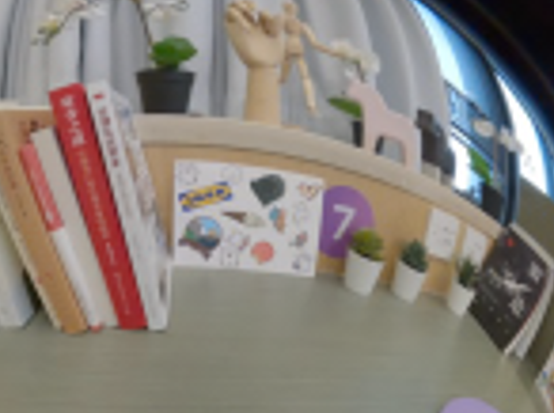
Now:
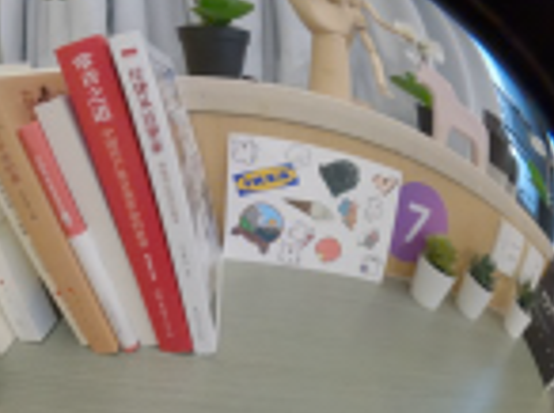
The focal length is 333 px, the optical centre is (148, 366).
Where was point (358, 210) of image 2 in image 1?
[287, 215]
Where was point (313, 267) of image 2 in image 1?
[250, 267]
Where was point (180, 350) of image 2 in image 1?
[136, 327]
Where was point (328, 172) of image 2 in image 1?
[258, 186]
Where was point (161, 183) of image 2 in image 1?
[118, 189]
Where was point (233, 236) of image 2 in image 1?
[180, 247]
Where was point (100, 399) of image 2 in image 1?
[72, 365]
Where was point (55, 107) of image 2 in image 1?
[45, 135]
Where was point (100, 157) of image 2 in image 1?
[76, 171]
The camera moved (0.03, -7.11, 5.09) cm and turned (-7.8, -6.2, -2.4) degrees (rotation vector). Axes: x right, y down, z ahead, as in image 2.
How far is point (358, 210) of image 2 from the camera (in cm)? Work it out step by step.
Same point in image 1: (287, 215)
Lens distortion: too large to triangulate
Depth ≈ 28.8 cm
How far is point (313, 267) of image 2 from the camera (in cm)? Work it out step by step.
Same point in image 1: (250, 267)
Lens distortion: too large to triangulate
Depth ≈ 34.8 cm
